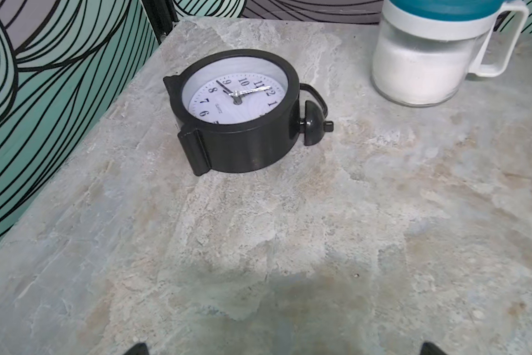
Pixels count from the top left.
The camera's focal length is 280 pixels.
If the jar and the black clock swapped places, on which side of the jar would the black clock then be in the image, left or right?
Right

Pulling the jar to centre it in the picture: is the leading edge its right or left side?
Left

